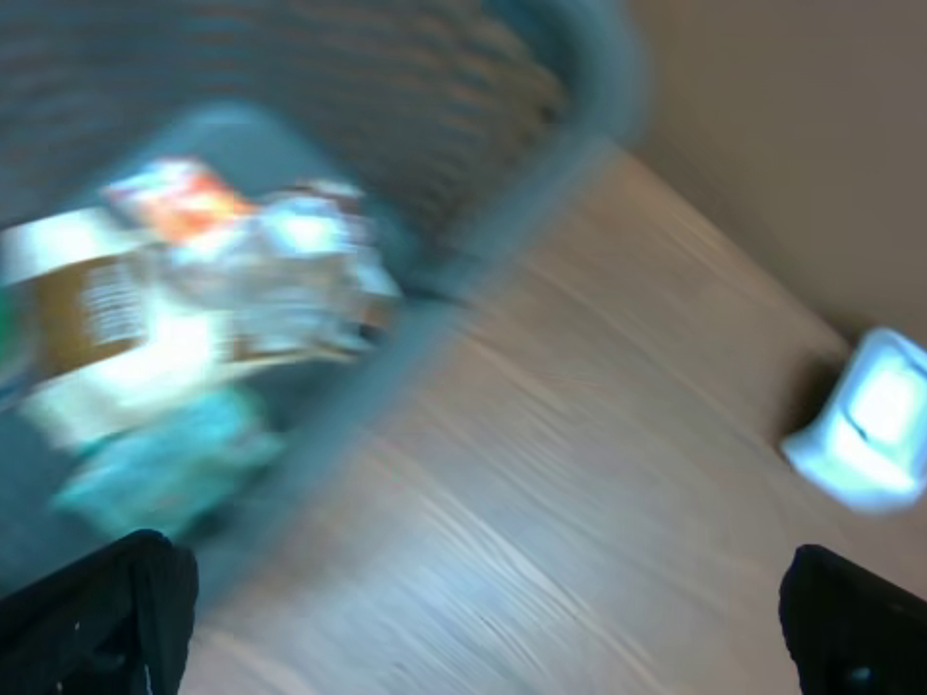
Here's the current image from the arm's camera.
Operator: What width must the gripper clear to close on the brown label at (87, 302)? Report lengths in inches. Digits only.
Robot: 2.6
